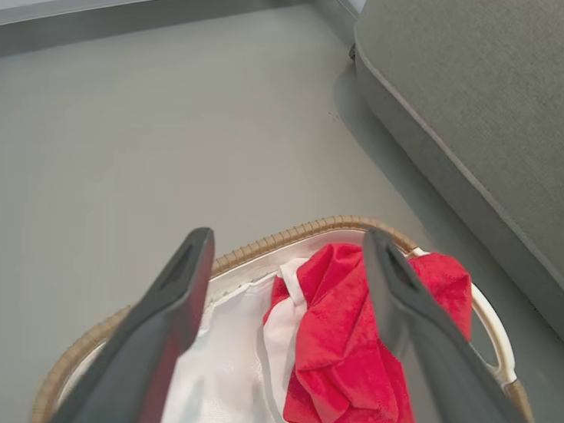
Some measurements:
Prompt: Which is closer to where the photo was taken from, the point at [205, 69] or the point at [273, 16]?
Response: the point at [205, 69]

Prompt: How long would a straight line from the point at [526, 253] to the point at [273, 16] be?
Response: roughly 50.5 centimeters

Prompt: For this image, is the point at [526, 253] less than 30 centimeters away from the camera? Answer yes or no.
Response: no

